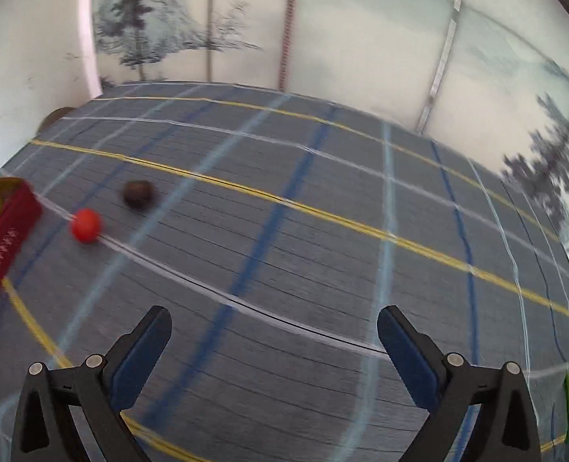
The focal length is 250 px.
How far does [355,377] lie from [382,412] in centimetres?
3.4

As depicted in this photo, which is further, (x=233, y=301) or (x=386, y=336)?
(x=233, y=301)

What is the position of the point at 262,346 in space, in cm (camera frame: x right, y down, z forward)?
(-1.3, 7.3, 14.4)

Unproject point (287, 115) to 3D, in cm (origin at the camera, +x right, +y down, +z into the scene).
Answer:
(0.7, -19.3, 37.7)

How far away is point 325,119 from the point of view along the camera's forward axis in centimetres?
38.5

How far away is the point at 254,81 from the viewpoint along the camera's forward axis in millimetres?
834

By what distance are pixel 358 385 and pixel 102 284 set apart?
0.20 metres

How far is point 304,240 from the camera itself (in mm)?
205

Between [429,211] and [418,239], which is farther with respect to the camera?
[429,211]

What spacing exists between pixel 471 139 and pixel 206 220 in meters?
0.84

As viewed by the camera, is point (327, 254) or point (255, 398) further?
point (327, 254)

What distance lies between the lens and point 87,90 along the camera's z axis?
1.13 metres

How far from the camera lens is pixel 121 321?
13.7cm

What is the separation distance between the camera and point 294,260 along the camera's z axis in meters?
0.19

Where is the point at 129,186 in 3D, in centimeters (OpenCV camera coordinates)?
(-14.6, -4.3, 19.7)

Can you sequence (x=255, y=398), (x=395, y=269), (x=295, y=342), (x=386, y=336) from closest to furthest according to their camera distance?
(x=386, y=336)
(x=255, y=398)
(x=295, y=342)
(x=395, y=269)

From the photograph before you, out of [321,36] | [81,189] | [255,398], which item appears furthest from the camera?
[321,36]

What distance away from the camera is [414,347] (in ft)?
0.23

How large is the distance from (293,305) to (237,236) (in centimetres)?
7.3

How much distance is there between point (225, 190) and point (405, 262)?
0.601 ft

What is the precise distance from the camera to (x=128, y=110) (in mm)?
376

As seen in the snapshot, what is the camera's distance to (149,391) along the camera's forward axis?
4.32 inches

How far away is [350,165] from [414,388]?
0.884ft
